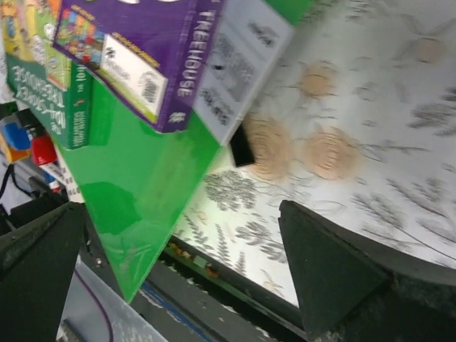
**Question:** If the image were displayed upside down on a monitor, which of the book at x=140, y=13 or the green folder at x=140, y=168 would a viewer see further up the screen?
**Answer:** the green folder

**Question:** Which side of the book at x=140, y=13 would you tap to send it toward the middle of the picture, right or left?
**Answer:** left

